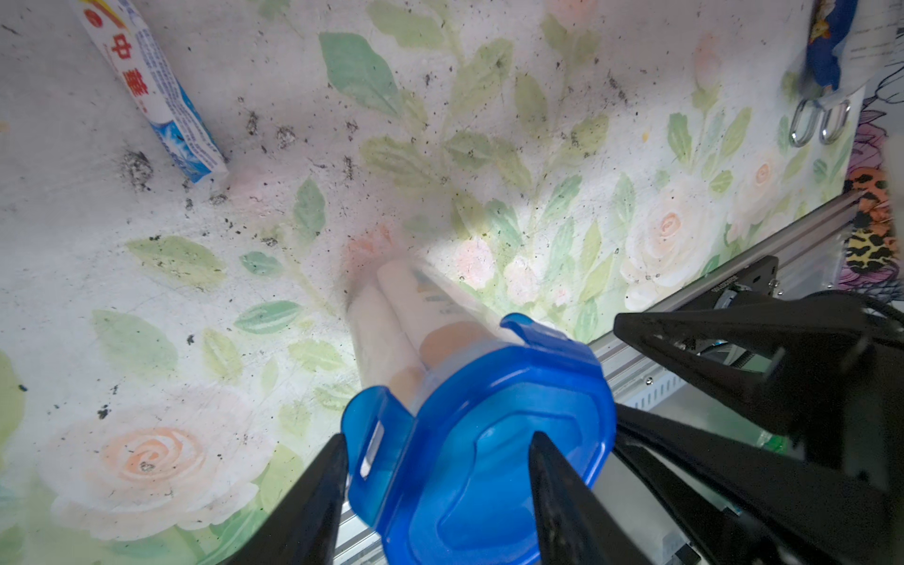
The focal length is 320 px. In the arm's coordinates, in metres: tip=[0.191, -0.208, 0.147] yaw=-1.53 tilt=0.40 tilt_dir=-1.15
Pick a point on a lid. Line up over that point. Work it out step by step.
Lid: pixel (438, 465)
Where the gripper would land: (442, 453)
Gap right in the picture ≈ -0.003 m
Gap up in the picture ≈ 0.001 m
Picture right, in the arm's axes = (cos(yaw), sin(yaw)) = (cos(-1.53), sin(-1.53)) = (0.041, -0.999)
Picture up, in the arm's axes = (-sin(yaw), cos(yaw)) = (0.999, 0.041)
Move = gap right · picture right + gap up · picture up = -0.003 · (0.041, -0.999) + 0.001 · (0.999, 0.041) = (0.001, 0.003) m
Goal = tip + move = (0.191, -0.208) + (0.001, 0.003) = (0.192, -0.205) m
Distance to move = √(0.001² + 0.003²) = 0.003 m
Lined up before moving (within 0.02 m)? 0.003 < 0.02, so yes
